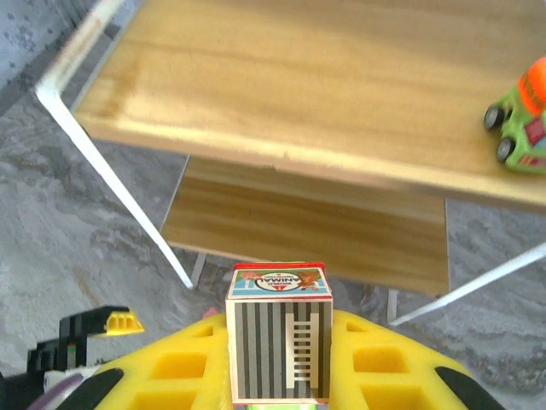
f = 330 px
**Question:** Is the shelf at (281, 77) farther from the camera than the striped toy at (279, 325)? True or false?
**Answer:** True.

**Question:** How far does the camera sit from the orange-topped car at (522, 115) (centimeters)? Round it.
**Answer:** It's 17cm away.

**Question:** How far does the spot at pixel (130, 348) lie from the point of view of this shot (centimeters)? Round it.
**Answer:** Looks like 44cm.

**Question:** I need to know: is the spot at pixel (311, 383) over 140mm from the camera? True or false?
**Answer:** False.

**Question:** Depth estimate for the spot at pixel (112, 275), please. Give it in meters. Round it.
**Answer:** 0.48m or so.

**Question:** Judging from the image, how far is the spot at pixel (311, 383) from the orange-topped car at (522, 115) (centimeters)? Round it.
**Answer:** Somewhere around 17cm.

